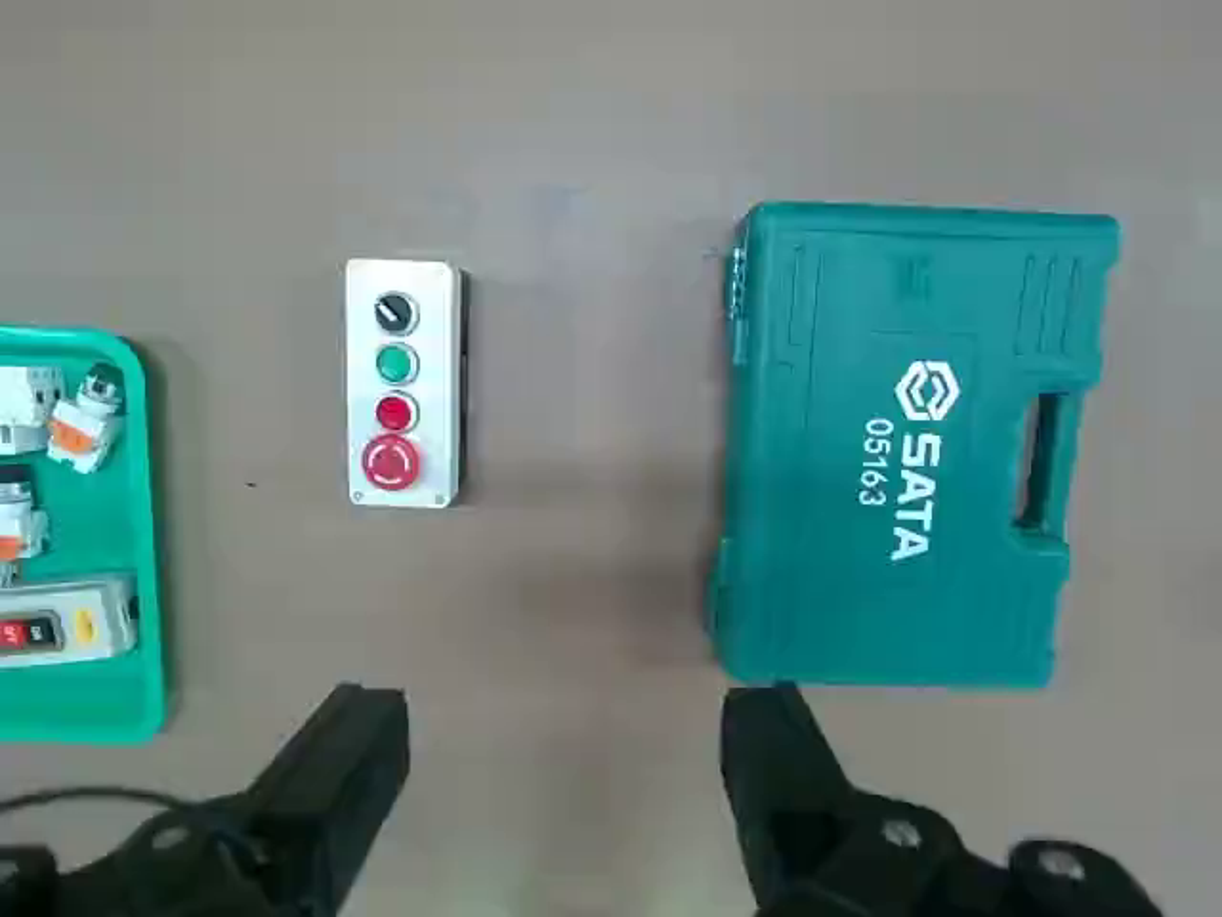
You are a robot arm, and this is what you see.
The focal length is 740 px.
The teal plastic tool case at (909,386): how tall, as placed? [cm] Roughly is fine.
about 7 cm

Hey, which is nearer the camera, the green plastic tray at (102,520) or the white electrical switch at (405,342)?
the white electrical switch

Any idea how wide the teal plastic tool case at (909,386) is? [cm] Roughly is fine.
about 26 cm

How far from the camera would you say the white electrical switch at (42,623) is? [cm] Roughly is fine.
about 55 cm

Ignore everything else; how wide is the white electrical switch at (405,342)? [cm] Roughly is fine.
about 8 cm

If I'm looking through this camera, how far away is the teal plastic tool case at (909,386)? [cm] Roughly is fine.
about 51 cm

